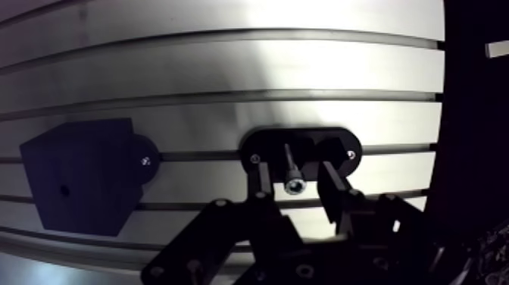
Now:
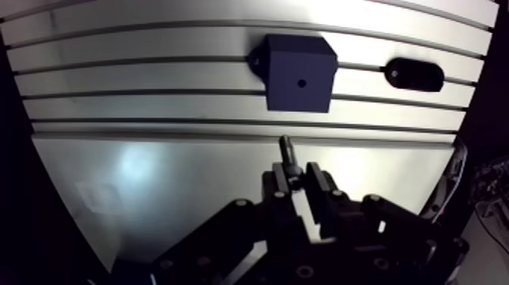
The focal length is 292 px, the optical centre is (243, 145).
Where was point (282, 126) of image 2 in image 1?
[119, 249]
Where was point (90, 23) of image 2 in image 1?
out of view
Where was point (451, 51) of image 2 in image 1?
[373, 99]
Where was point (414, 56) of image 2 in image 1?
[297, 122]
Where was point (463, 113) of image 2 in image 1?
[422, 199]
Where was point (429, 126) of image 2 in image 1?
hidden
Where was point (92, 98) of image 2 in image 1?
out of view
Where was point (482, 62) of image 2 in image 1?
[437, 106]
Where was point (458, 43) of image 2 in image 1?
[382, 82]
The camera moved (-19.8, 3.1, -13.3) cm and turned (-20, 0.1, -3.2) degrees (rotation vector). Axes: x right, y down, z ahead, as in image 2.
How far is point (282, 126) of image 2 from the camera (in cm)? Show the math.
Same point in image 1: (119, 249)
Lens distortion: too large to triangulate
Depth by eye ≈ 43.7 cm
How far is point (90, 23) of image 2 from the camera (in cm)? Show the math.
Same point in image 1: out of view, so can't triangulate
Depth by eye ≈ 33.7 cm
